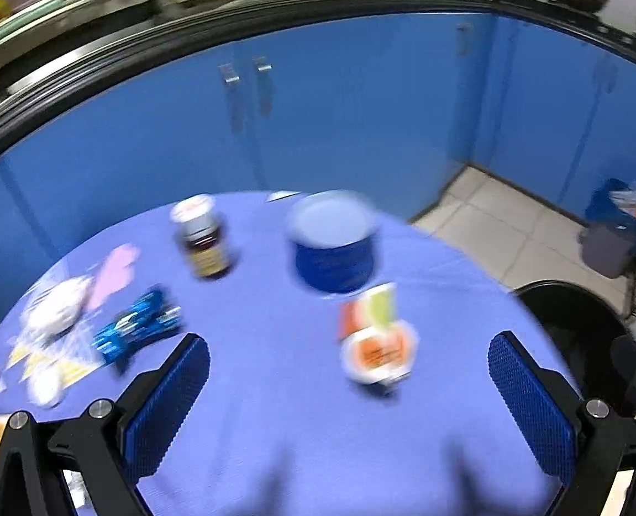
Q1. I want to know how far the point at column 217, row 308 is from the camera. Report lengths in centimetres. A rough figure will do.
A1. 28cm.

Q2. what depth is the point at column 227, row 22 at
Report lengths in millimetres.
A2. 391mm.

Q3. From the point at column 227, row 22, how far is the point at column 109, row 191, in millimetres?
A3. 289mm.

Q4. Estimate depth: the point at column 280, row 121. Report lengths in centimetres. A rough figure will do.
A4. 56cm.

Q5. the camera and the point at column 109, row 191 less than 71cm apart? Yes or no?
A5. Yes.

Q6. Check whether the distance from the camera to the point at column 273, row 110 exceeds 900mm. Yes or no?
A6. No.

